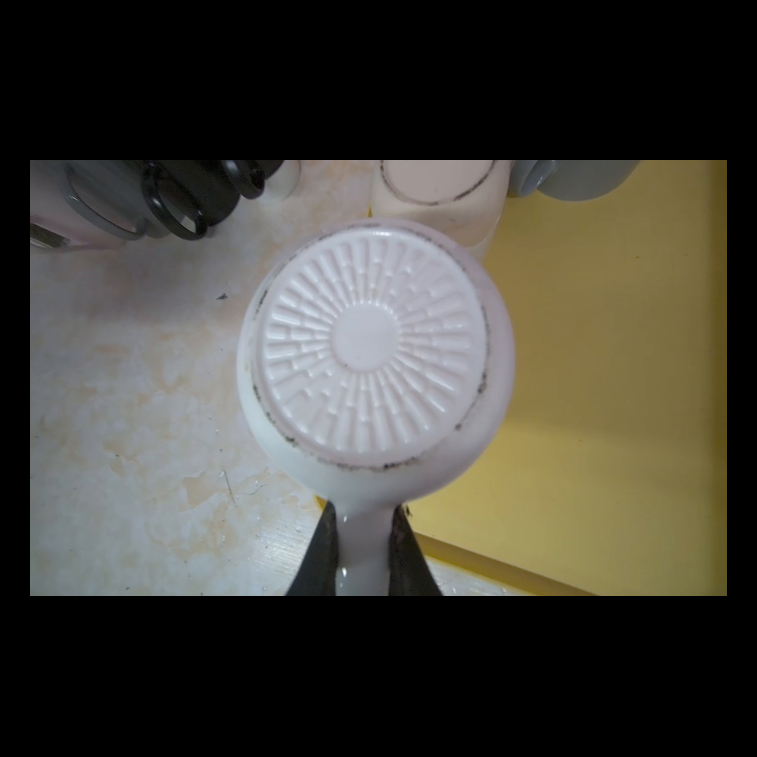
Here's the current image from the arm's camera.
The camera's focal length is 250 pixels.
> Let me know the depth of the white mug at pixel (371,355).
7.7 centimeters
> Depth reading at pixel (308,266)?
8.4 centimeters
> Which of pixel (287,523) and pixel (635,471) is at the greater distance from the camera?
pixel (287,523)
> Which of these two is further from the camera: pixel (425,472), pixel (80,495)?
pixel (80,495)
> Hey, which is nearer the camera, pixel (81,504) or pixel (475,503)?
pixel (475,503)
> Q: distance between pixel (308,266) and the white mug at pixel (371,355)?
3.7 centimeters
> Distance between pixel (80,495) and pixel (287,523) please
26.2 centimeters
